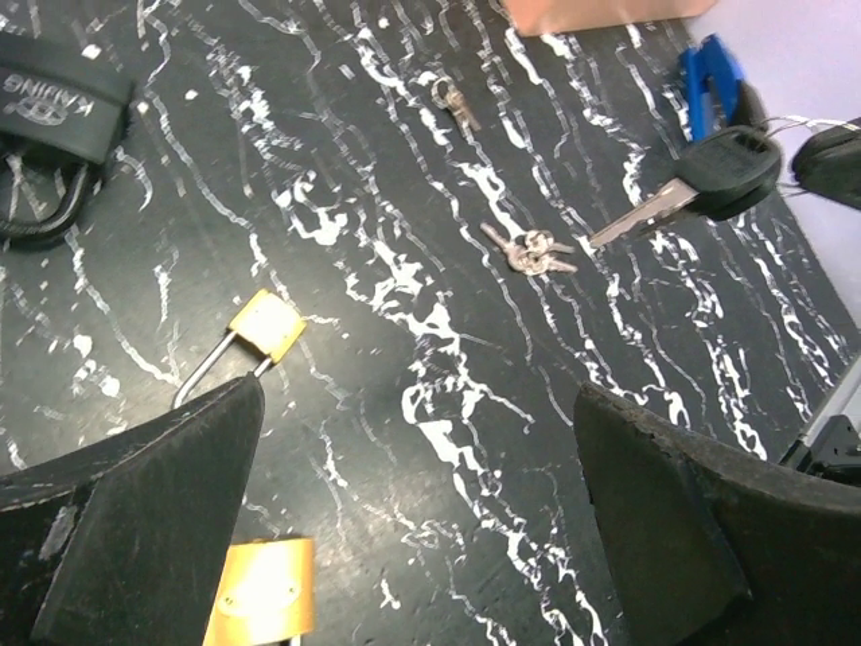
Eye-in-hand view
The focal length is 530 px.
**Question:** For an arm entering from the left edge of the camera's view, which of the key seen at <731, 167> or the black padlock seen at <63, 101> is first in line?
**Answer:** the black padlock

**Question:** If someone looked at this image through the back of the sheet, on which side of the key seen at <731, 167> would they see the black padlock seen at <63, 101>, left or right?
**Answer:** right

